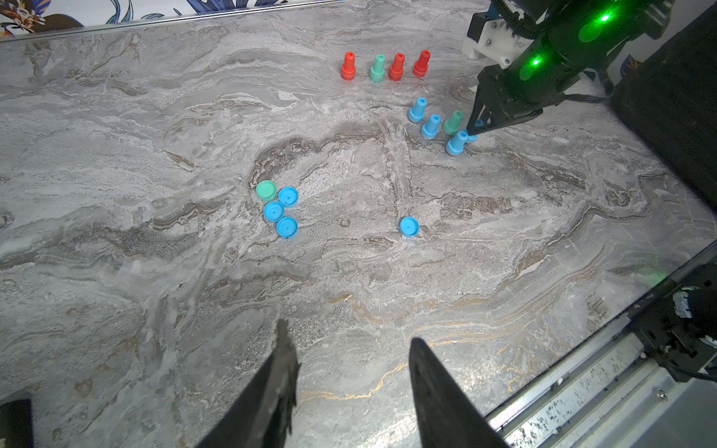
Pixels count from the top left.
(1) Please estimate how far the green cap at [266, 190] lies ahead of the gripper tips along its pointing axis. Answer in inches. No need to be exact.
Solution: 10 inches
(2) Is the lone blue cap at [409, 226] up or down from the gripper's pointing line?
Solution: down
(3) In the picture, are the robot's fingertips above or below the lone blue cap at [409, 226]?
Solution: below
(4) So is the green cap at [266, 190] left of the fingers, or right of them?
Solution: left
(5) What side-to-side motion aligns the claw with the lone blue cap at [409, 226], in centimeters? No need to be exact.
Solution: 8 centimeters to the right
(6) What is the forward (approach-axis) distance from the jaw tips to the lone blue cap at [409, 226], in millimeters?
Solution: 238 millimeters
